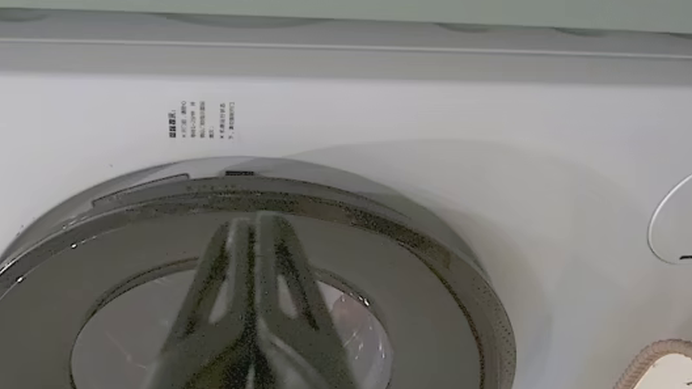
**depth from camera for the spot at pixel (499,313)
Answer in metres.**
About 0.537 metres

**Kindly provide the distance between the spot at pixel (676,316) and the spot at pixel (499,313). Answer in metres.**
About 0.207 metres

**checking depth order, the spot at pixel (676,316) or the spot at pixel (463,214) nearer the camera?**
The spot at pixel (463,214)

**What's the straight distance from the spot at pixel (511,58) over to the spot at pixel (77,189)? Answer in metres.**
About 0.322 metres

**Estimate how far from the lens the spot at pixel (77,189) is. Answer in metres.**
About 0.440 metres

